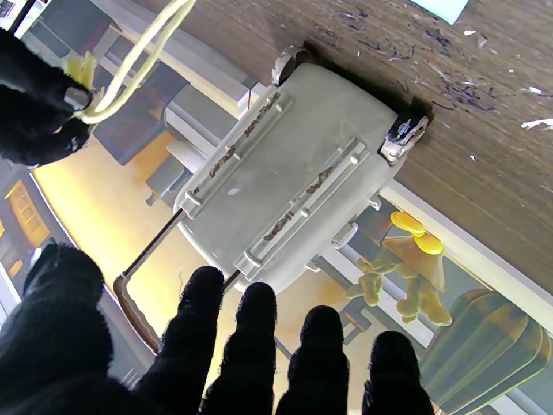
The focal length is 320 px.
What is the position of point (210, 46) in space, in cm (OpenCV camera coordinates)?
(-14.5, -34.7, 68.7)

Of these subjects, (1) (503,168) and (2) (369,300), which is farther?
(2) (369,300)

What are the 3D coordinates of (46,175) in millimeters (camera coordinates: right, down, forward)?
(-575, -81, 725)

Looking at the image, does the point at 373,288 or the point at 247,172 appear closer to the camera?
the point at 247,172

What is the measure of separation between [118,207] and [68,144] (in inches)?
18.88

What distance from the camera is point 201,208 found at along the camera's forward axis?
0.384 m

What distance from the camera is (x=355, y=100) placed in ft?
1.213

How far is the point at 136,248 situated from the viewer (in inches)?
24.76

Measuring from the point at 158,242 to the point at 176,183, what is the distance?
0.912 feet

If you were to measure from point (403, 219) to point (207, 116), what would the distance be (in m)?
0.435

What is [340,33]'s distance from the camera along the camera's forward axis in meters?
0.349

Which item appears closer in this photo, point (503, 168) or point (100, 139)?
point (503, 168)

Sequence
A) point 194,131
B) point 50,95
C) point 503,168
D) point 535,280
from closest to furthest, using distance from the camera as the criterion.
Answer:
point 50,95, point 503,168, point 535,280, point 194,131

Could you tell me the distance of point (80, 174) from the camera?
0.703 m

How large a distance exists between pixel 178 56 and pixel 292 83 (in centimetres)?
44.6

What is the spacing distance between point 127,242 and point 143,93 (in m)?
0.355

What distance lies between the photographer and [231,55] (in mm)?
631

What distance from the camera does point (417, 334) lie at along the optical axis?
0.508 meters

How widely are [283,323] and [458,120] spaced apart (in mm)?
390

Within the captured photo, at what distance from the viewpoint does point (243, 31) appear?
0.511 m

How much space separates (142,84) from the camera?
72.9cm

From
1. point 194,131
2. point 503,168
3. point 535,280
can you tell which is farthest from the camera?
point 194,131

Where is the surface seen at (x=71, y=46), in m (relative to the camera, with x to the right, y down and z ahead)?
(-0.558, -0.439, 0.810)
